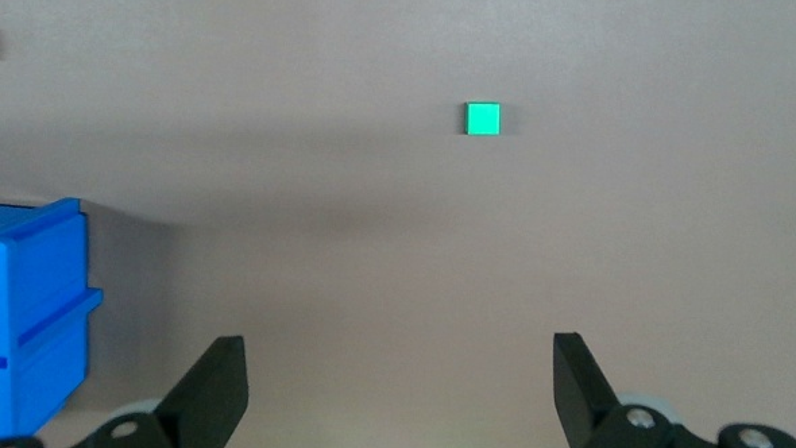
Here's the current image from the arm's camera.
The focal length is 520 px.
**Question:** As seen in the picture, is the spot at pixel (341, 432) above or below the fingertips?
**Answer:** below

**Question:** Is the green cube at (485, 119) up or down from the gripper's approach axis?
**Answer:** up

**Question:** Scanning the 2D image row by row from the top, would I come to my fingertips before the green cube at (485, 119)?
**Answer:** no

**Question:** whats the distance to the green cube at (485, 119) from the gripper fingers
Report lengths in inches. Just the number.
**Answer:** 17.7

